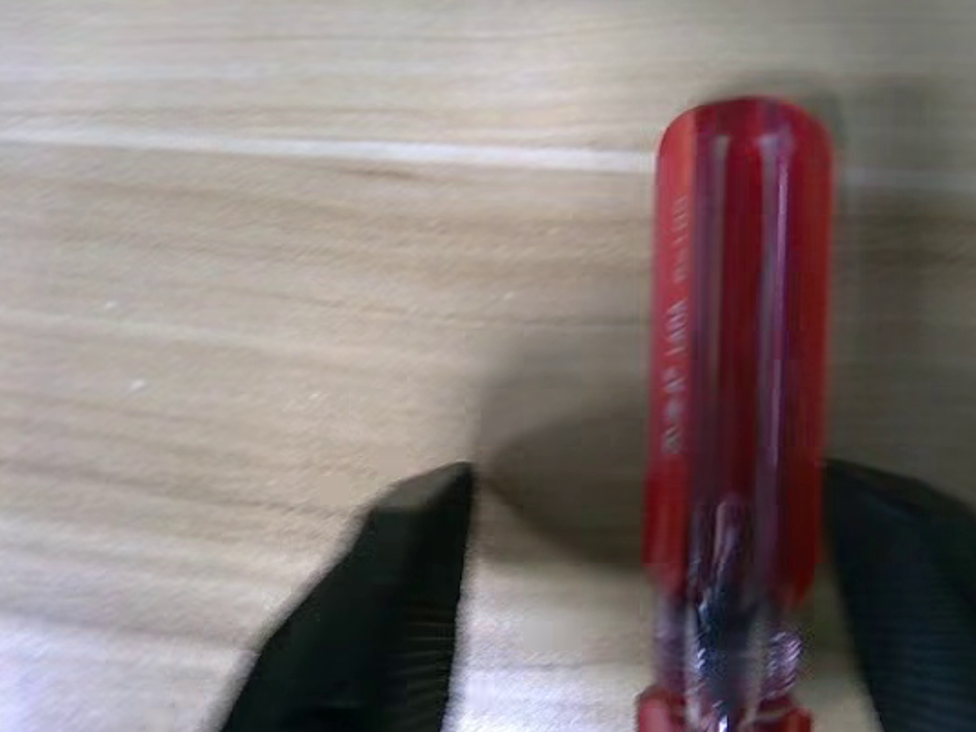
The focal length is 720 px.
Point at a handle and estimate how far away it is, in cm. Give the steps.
Pixel: (736, 347)
Edge pixels: (648, 471), (820, 478)
Apparent size = √((820 - 648)² + (478 - 471)²) = 172 px
True size ≈ 2.2 cm
Distance from the camera = focal length · true size / apparent size = 720 · 2.2 / 172 = 9.2 cm
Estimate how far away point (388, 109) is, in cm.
11.1
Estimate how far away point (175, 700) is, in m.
0.113
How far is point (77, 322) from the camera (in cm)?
11.6
